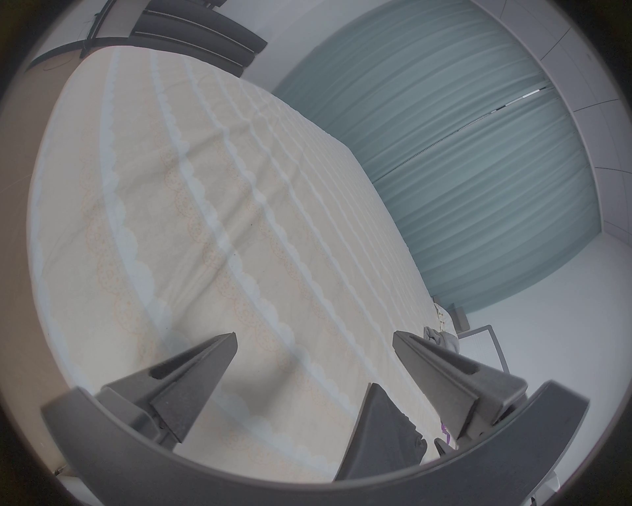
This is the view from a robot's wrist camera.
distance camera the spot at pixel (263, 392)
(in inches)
4.3 in
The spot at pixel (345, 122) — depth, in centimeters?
136.0 cm
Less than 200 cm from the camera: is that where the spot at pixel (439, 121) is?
yes
